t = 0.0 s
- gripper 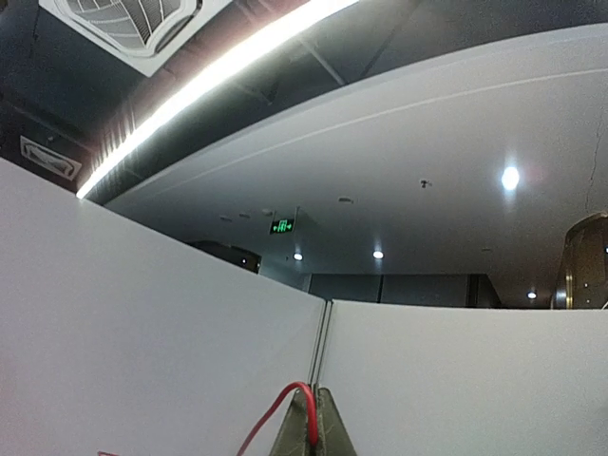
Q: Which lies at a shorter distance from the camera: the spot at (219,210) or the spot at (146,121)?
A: The spot at (146,121)
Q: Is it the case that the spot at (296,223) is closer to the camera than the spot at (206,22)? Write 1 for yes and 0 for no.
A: 0
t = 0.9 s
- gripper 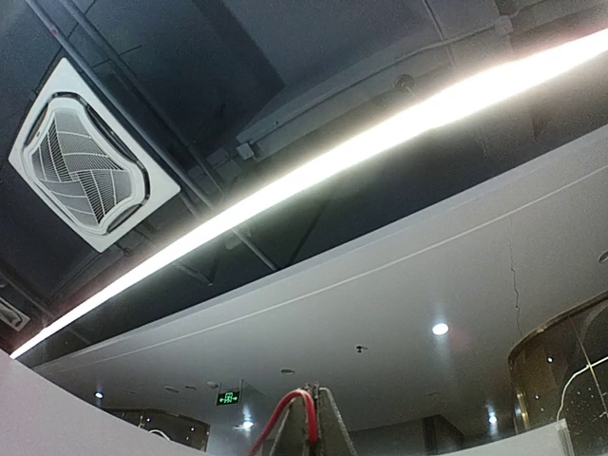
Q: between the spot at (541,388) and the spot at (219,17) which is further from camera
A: The spot at (541,388)
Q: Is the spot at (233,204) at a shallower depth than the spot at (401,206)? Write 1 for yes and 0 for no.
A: 1
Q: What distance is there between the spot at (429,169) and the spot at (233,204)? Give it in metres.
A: 1.13 meters
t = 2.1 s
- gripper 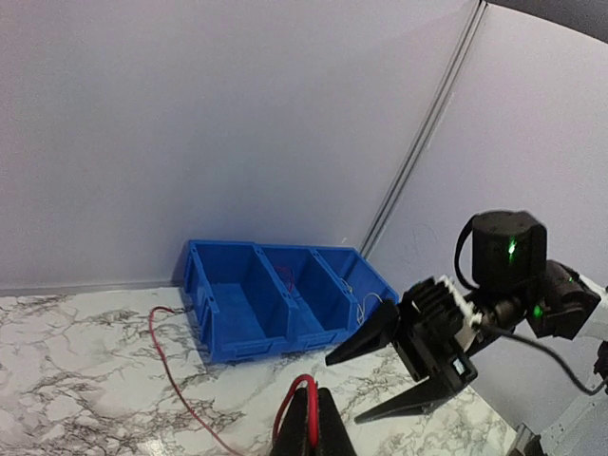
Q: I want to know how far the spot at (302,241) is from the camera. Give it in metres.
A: 0.85 meters
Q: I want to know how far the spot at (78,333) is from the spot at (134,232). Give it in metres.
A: 0.22 meters
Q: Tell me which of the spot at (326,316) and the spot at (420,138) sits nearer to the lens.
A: The spot at (326,316)
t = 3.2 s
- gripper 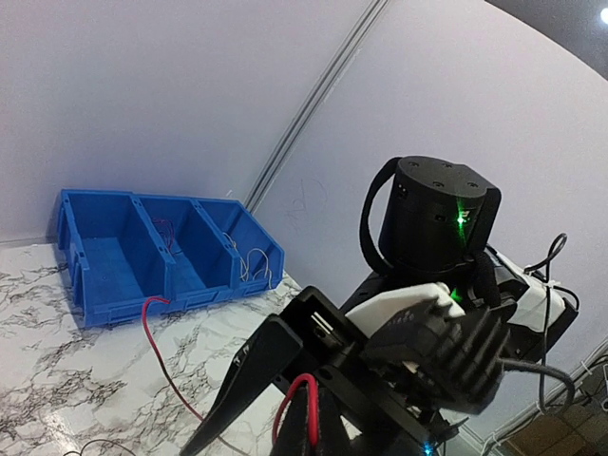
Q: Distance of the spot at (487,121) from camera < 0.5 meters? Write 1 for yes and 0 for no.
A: 0
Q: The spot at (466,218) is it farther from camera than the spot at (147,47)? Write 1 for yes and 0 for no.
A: 0
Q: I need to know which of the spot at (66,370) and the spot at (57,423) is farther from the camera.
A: The spot at (66,370)
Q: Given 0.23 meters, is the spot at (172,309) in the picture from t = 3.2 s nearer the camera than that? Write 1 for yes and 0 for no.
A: 0
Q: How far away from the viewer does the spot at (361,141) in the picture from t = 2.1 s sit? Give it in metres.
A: 0.76 meters
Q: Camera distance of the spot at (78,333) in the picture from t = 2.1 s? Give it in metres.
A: 0.44 meters
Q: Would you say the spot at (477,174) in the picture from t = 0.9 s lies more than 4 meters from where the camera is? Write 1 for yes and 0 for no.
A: 0
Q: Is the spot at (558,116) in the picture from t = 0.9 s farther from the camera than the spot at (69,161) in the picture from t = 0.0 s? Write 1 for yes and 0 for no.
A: 0
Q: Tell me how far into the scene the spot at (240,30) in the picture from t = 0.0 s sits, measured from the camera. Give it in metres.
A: 1.54 meters
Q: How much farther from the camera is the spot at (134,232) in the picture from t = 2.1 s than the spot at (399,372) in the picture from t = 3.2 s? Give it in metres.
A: 0.41 meters
